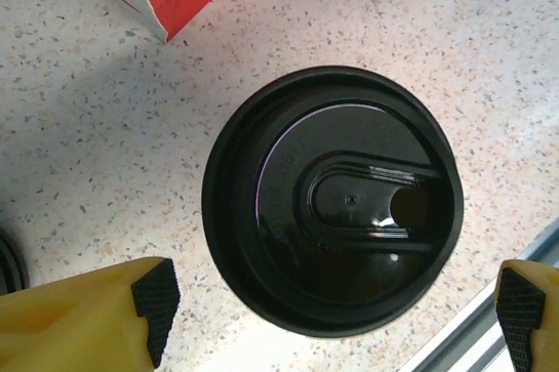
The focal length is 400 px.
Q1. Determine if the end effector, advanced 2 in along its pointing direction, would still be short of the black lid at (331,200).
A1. No.

